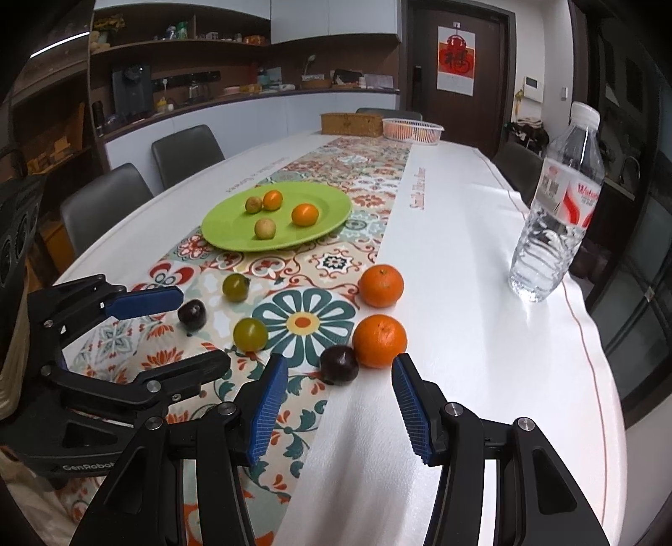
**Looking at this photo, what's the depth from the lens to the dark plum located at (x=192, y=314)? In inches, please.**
8

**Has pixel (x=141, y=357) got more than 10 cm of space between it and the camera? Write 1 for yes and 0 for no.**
1

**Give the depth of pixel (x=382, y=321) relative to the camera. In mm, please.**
179

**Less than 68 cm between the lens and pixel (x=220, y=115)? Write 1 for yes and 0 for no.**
0

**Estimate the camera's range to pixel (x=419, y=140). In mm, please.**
844

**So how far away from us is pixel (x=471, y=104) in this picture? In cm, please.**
161

